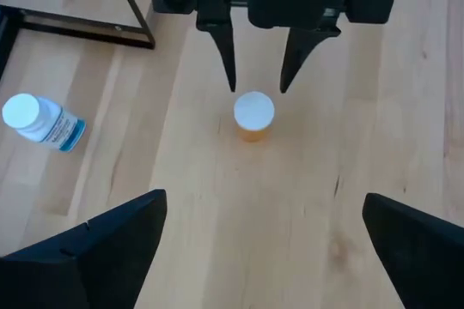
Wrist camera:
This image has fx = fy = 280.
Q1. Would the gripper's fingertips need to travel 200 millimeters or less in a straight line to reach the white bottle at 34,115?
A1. no

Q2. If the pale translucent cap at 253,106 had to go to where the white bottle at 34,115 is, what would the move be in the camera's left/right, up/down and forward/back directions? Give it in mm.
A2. 232 to the left / 12 down / 21 back

